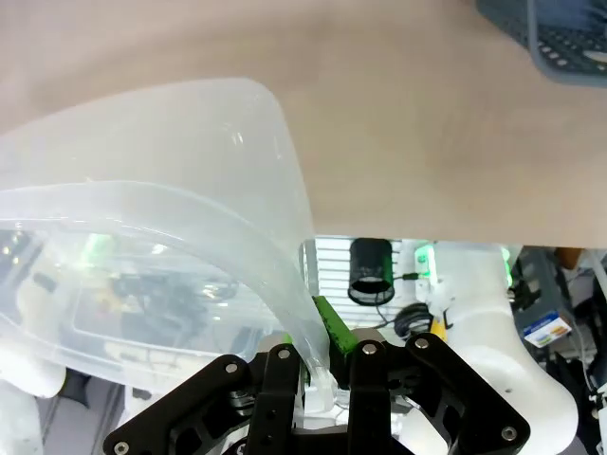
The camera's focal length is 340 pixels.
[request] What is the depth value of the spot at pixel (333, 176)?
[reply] 14.0 inches
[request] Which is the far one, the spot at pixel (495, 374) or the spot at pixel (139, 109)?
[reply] the spot at pixel (495, 374)
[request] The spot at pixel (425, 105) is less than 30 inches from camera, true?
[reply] yes
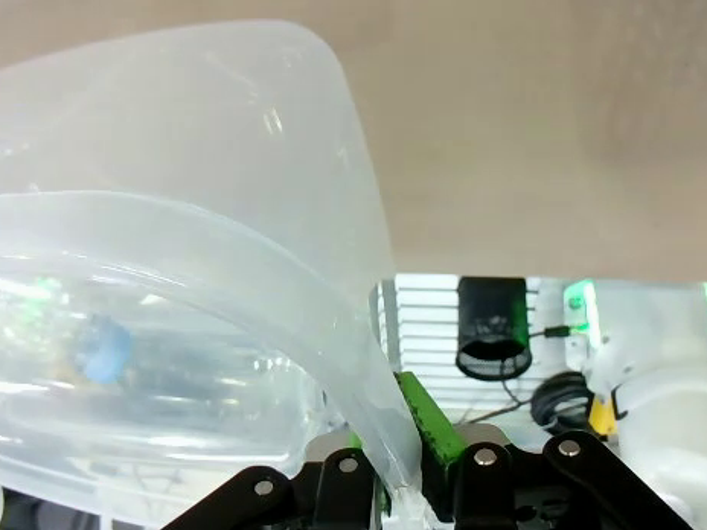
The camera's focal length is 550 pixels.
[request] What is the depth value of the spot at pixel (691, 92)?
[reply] 10.4 inches
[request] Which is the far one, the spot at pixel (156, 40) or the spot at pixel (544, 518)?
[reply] the spot at pixel (156, 40)
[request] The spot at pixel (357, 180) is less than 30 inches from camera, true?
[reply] yes
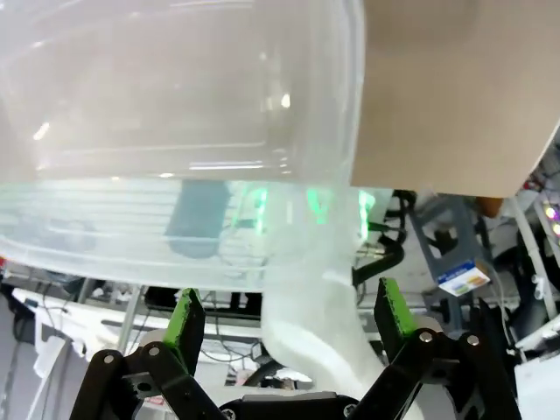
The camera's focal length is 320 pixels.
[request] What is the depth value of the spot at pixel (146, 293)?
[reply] 30.7 inches
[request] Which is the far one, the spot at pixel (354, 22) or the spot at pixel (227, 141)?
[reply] the spot at pixel (227, 141)
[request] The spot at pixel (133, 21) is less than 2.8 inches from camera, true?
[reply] no
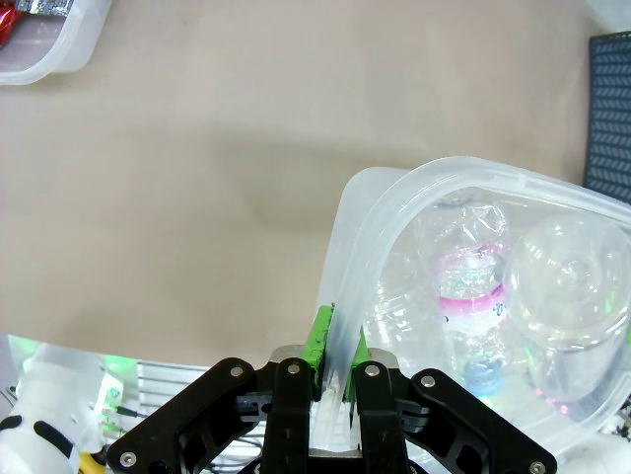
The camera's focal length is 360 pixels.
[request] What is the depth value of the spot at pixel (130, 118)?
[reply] 10.9 inches
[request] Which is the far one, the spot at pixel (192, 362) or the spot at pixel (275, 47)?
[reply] the spot at pixel (192, 362)
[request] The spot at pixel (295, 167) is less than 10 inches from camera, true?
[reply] no
